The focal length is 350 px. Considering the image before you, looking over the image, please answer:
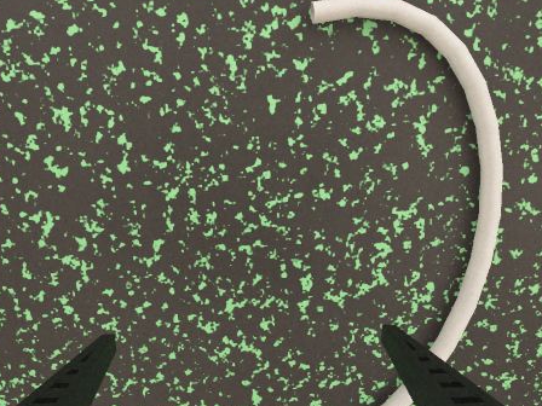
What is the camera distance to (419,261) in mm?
148

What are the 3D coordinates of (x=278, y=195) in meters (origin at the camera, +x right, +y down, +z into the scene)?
(0.003, -0.003, 0.137)

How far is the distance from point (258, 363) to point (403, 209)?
0.09 meters

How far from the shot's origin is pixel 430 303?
15.3 centimetres

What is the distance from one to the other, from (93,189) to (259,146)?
0.214 ft

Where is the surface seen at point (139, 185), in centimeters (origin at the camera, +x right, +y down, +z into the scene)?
(-5.0, -0.7, 13.3)

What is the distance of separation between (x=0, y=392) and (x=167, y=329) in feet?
0.25

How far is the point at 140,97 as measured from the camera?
0.411 feet

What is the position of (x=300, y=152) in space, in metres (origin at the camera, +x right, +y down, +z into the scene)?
(0.011, -0.019, 0.134)

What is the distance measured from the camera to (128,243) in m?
0.14

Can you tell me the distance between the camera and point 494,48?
5.11 inches

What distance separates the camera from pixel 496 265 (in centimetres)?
15.0

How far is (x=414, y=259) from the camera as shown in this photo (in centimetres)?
14.7

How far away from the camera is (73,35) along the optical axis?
0.390 feet

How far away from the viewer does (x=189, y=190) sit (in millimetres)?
135
